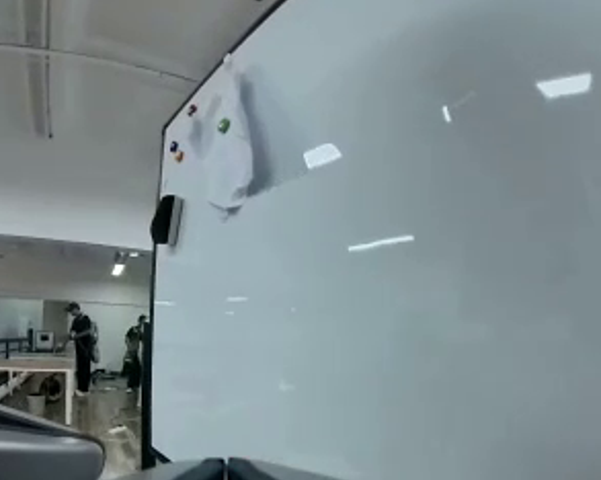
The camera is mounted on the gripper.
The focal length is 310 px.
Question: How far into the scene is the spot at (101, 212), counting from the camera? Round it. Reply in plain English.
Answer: In this image, the depth of the spot at (101, 212) is roughly 3.1 meters.

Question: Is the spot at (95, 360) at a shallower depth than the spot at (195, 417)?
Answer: no

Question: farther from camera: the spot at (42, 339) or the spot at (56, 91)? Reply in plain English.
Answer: Given the spot at (42, 339) and the spot at (56, 91), the farther one from the lens is the spot at (42, 339).

